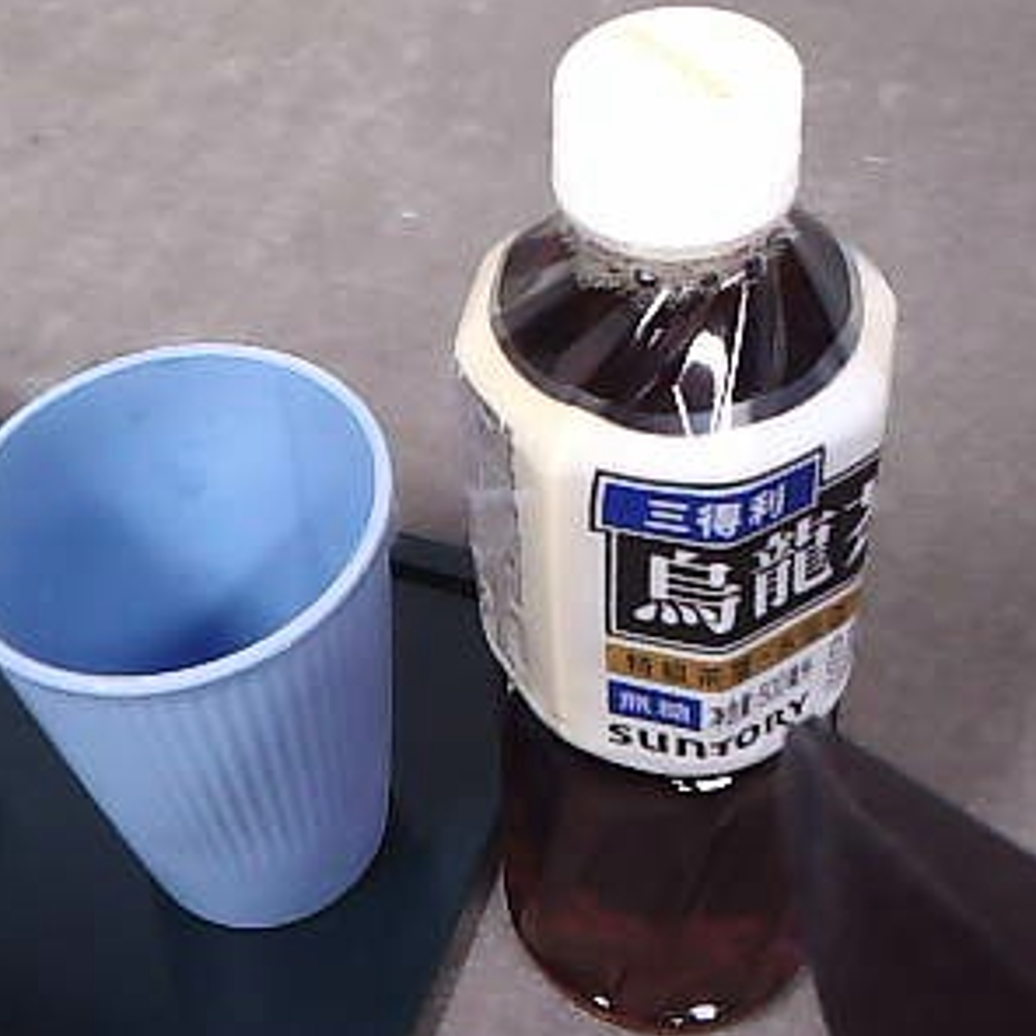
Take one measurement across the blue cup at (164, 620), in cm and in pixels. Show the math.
Actual span ~ 11.1 cm
Edge pixels: (164, 351), (164, 890)
Span in pixels = 890 - 351 = 539 px
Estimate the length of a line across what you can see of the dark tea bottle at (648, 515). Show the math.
Actual span ~ 5.5 cm
Edge pixels: (474, 496), (867, 540)
Span in pixels = sqrt((867 - 474)**2 + (540 - 496)**2) = 395 px
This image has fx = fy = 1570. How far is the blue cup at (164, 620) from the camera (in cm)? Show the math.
Depth = focal length * actual span / span in pixels = 1570 * 11.1 / 539 = 32.3 cm
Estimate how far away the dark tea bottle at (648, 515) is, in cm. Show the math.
Depth = focal length * actual span / span in pixels = 1570 * 5.5 / 395 = 21.9 cm
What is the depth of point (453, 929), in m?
0.331
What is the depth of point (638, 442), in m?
0.203
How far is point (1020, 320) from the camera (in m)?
0.441
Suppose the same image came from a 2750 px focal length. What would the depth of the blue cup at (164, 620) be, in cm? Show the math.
Depth = focal length * actual span / span in pixels = 2750 * 11.1 / 539 = 56.6 cm
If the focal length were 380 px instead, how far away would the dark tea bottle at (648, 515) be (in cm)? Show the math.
Depth = focal length * actual span / span in pixels = 380 * 5.5 / 395 = 5.3 cm
